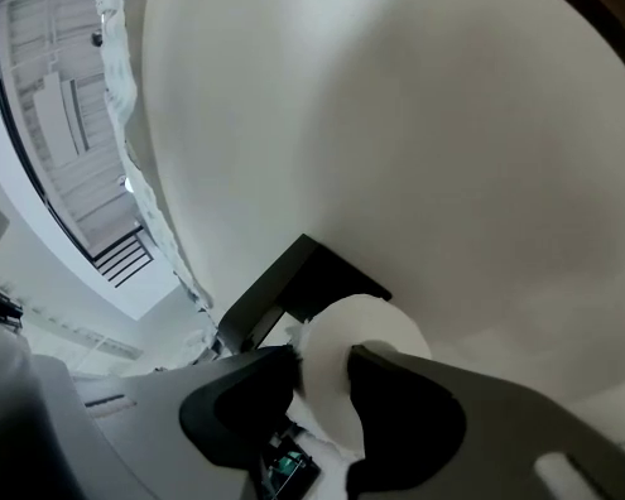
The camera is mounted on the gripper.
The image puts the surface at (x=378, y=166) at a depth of four inches.
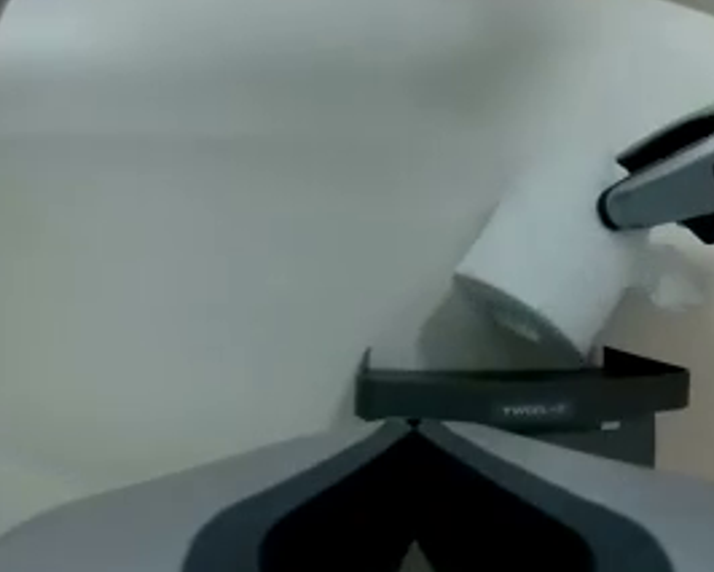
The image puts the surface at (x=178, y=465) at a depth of twelve inches.
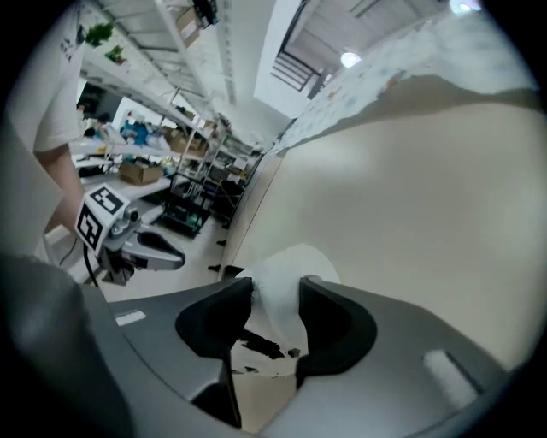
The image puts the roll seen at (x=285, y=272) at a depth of four inches.
